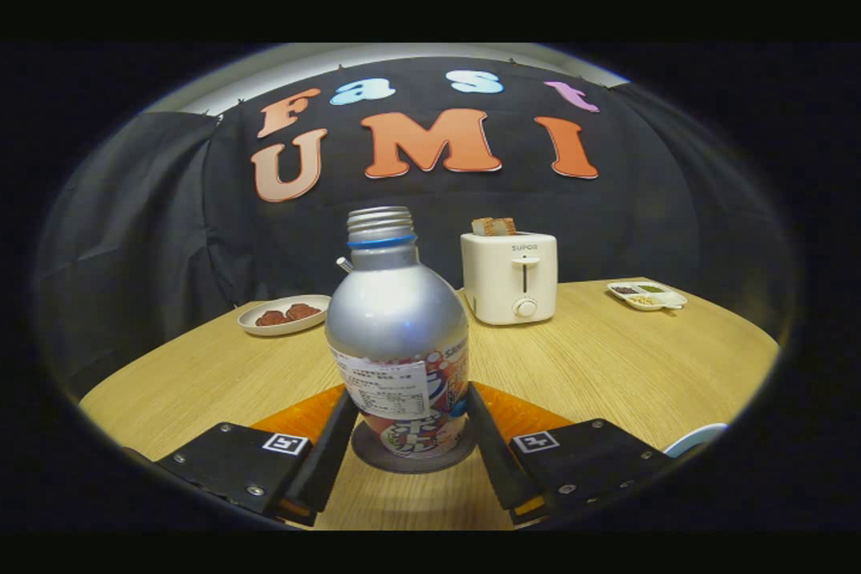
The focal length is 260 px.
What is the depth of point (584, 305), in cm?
39.4
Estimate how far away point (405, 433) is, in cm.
12.1
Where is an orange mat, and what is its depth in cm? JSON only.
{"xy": [528, 414], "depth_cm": 9.9}
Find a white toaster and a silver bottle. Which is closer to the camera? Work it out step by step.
White toaster: at (510, 275), depth ≈ 33.5 cm
Silver bottle: at (397, 327), depth ≈ 9.9 cm
Depths: 9.9 < 33.5
Closer: silver bottle
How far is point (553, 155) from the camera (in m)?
0.54
